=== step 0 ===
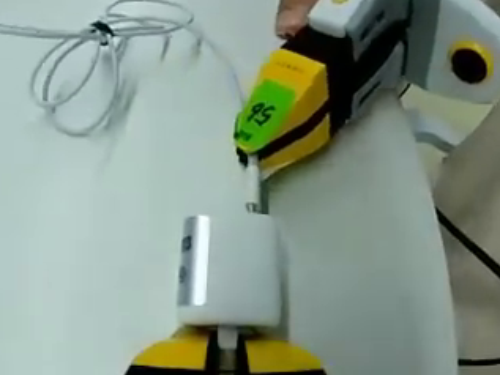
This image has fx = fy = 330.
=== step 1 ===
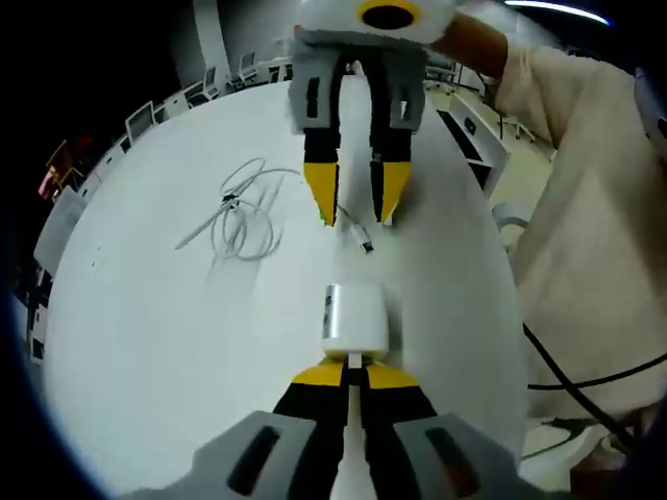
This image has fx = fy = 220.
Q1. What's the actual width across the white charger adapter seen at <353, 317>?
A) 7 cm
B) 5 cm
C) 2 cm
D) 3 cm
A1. D

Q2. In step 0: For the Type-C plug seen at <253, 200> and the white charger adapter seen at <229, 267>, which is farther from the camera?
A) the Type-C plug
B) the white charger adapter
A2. A

